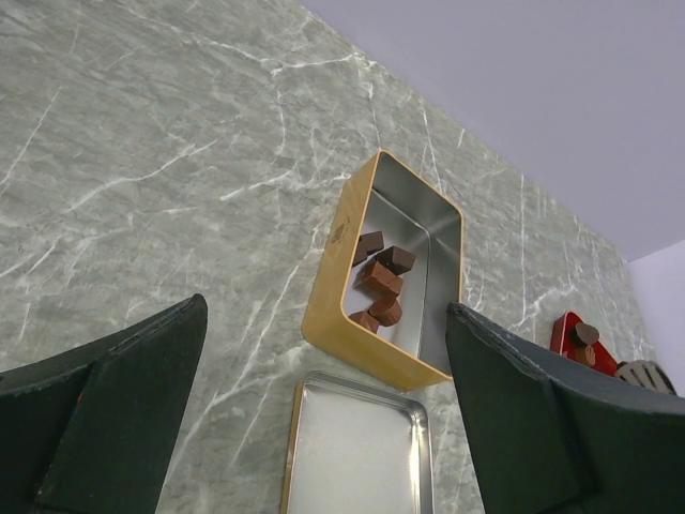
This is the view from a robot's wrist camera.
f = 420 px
If you stretched a string from point [204, 492] straight to point [569, 336], how long would it be? In m, please. Answer in a sentence.
The distance is about 0.499 meters.

depth check: point [395, 386] vs point [524, 165], which is farther
Answer in a sentence.
Point [524, 165] is more distant.

Please compare point [520, 256] and point [27, 252] and say which is nearer to the camera. Tell me briefly.
point [27, 252]

Point [204, 492] is how far from the camera? In m, please. Answer in a sentence.
I'd estimate 0.230 meters.

Of point [569, 336] and point [123, 423], which lies nearer to the camera? Answer in a sentence.
Point [123, 423] is nearer.

